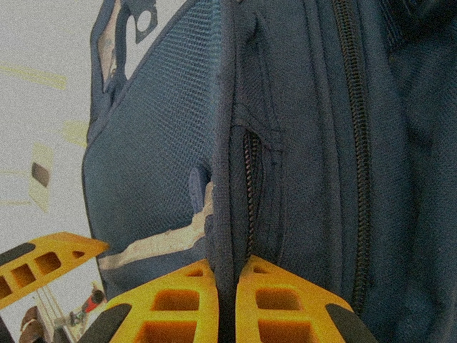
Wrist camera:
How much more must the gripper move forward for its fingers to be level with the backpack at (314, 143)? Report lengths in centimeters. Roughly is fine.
3
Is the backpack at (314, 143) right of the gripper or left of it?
right
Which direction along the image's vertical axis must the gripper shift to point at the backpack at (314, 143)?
up
